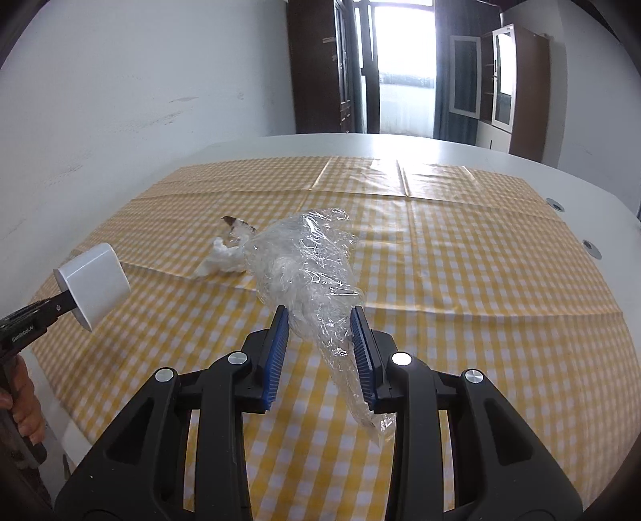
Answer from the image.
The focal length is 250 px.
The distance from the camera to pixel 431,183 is 0.493 meters.
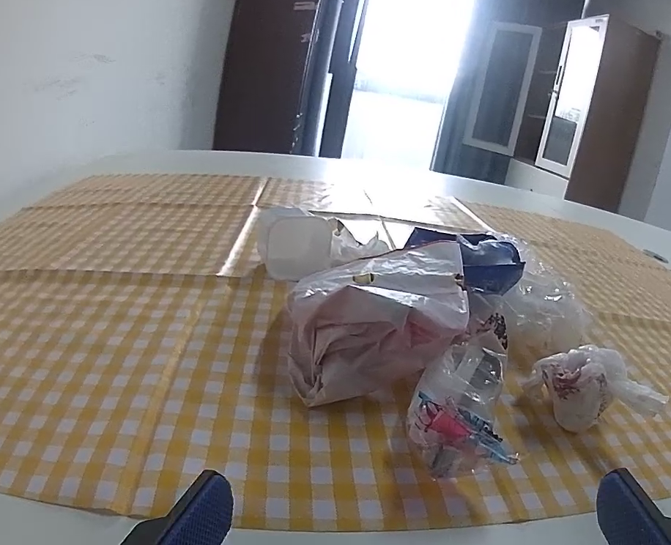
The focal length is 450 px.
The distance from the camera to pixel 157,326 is 0.326 meters.
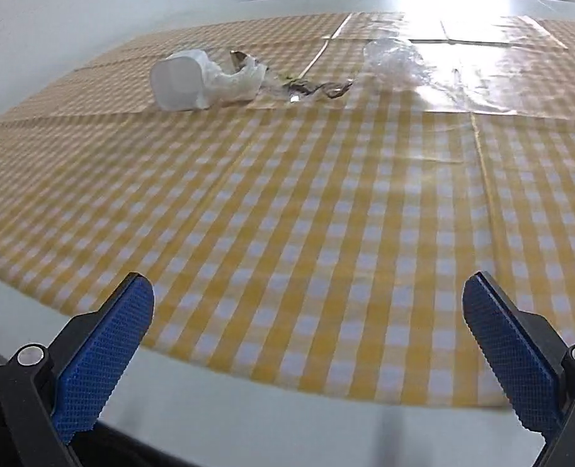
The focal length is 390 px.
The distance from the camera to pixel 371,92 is 0.373 meters.
